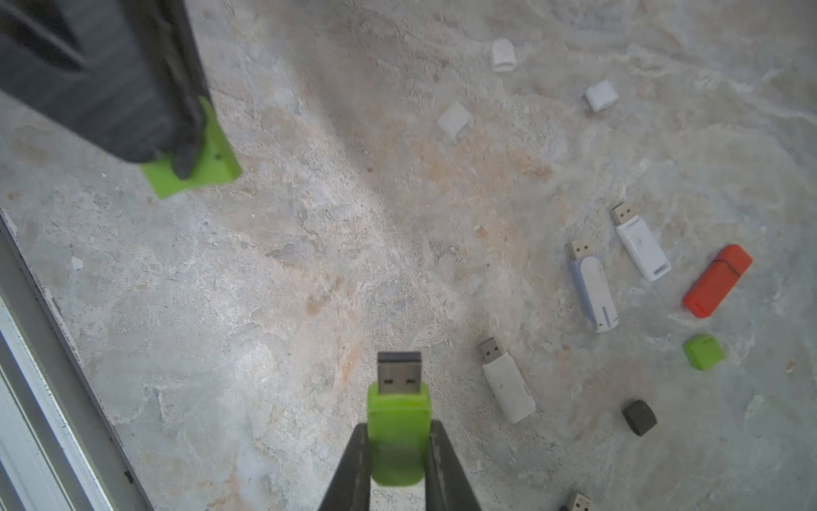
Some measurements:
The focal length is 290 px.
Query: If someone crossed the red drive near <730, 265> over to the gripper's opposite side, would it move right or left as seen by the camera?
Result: left
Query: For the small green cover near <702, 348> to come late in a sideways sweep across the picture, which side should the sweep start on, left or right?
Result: left
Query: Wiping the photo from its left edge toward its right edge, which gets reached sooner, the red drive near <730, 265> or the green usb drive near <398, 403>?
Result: the green usb drive
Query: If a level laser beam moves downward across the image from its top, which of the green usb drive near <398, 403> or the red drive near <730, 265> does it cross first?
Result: the red drive
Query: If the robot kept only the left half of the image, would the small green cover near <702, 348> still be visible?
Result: no
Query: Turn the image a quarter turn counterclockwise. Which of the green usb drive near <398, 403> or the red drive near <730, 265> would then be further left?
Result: the red drive
